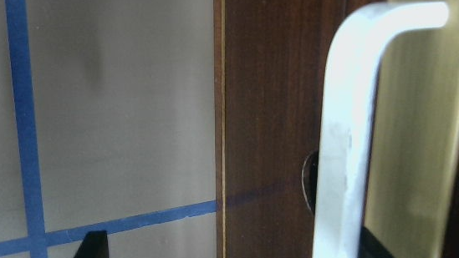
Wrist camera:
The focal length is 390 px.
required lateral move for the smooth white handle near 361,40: Right
